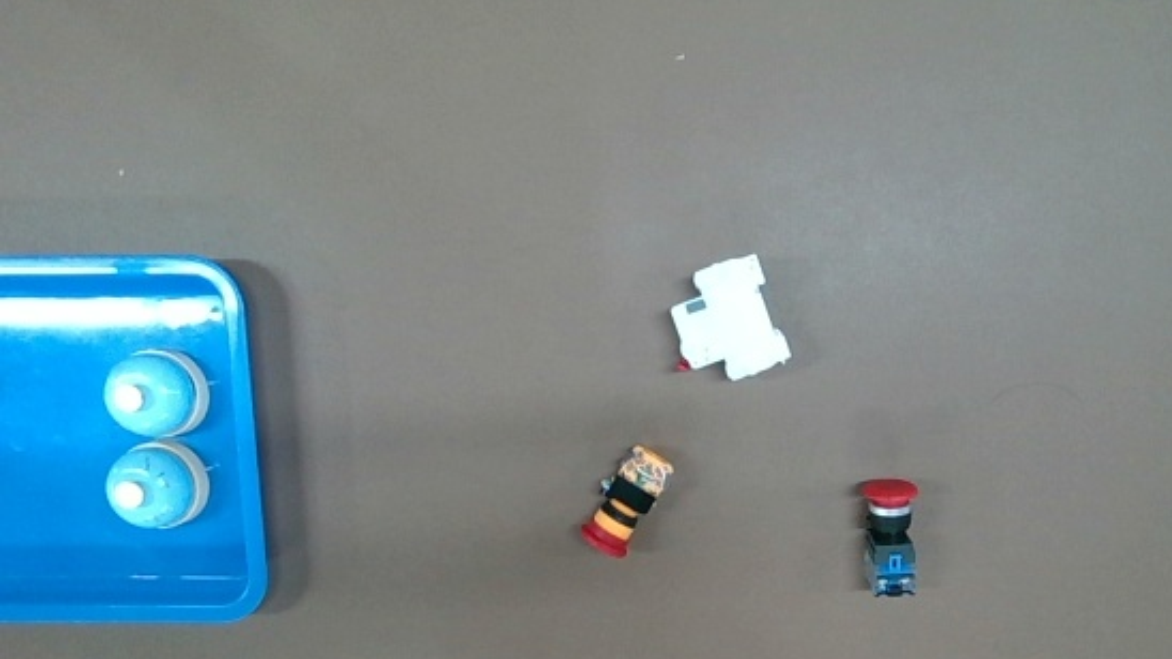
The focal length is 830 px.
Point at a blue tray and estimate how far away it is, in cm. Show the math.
Position in the image: (78, 315)
Edge pixels: (133, 257), (133, 621)
Size in pixels = 621 - 257 = 364 px
True size ≈ 26.4 cm
Depth = focal length * true size / size in pixels = 830 * 26.4 / 364 = 60.2 cm
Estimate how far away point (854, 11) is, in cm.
54.9
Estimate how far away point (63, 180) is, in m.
0.586
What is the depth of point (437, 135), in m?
0.572
